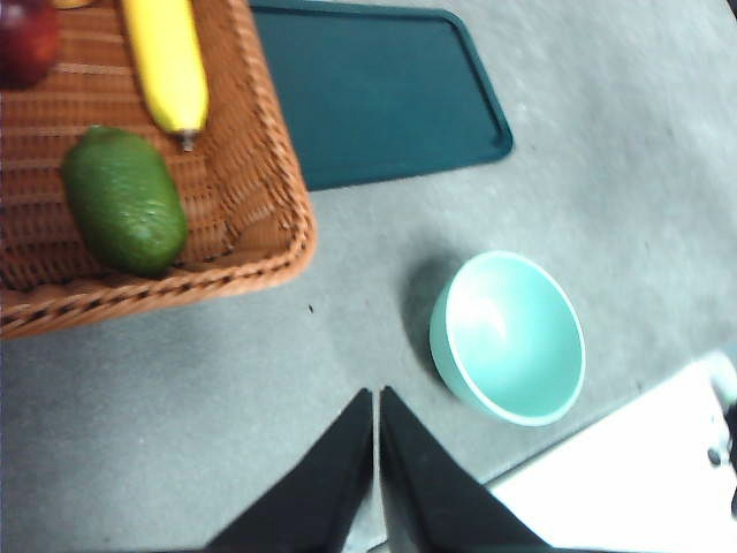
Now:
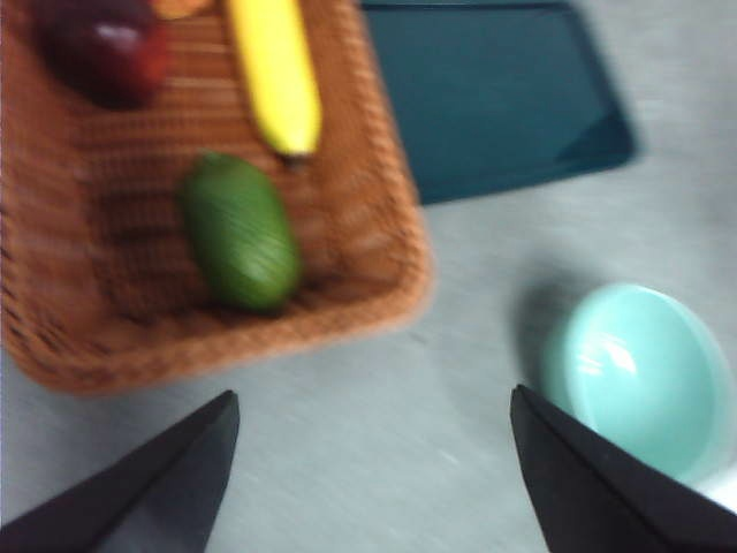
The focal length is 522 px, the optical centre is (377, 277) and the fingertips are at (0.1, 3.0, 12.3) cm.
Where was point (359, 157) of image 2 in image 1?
[249, 135]
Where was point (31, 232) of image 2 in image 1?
out of view
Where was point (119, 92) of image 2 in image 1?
[8, 70]
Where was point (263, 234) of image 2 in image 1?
[149, 198]
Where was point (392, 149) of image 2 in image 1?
[280, 126]
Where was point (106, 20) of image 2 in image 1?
out of view
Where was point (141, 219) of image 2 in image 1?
[27, 193]
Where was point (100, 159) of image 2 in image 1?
out of view
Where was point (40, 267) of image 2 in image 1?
out of view
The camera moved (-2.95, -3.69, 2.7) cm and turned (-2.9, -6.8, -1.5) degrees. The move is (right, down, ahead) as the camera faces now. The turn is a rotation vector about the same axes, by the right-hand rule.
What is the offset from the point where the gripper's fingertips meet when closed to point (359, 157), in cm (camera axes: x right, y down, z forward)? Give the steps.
In image 1: (249, 135)
Lens distortion: small
Without the rotation = (249, 135) rotated by (2.9, 6.8, 1.5) degrees = (316, 107)
Shift in y = 107 - 157 = -50 px
Pixels from centre = 107 - 277 = -170 px
Depth = (focal length * move down - pixels from centre * move ahead) / shift = (522 * (-3.69) - (-170) * 2.7) / (-50) = (-1926.18 - (-459)) / (-50) = -1467.18 / (-50) = 29.3 cm
Right of the camera = (x - centre x) * depth / focal length = (359 - 377) * 29.3 / 522 = -1.0 cm
Down from the camera = (y - centre y) * depth / focal length = (157 - 277) * 29.3 / 522 = -6.7 cm
Offset = (right, down, depth) - fingertips = (-1.0, -6.7, 29.3) - (0.1, 3.0, 12.3) = (-1.1, -9.7, 17.0) cm
Between the fingers? no
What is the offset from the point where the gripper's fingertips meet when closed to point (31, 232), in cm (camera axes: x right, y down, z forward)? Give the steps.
In image 1: out of view, so can't triangulate
Depth by eye ≈ 22.5 cm
Right of the camera = (x - centre x) * depth / focal length = (31 - 377) * 22.5 / 522 = -14.9 cm
Down from the camera = (y - centre y) * depth / focal length = (232 - 277) * 22.5 / 522 = -1.9 cm
Offset = (right, down, depth) - fingertips = (-14.9, -1.9, 22.5) - (0.1, 3.0, 12.3) = (-15.0, -4.9, 10.2) cm
Between the fingers? no
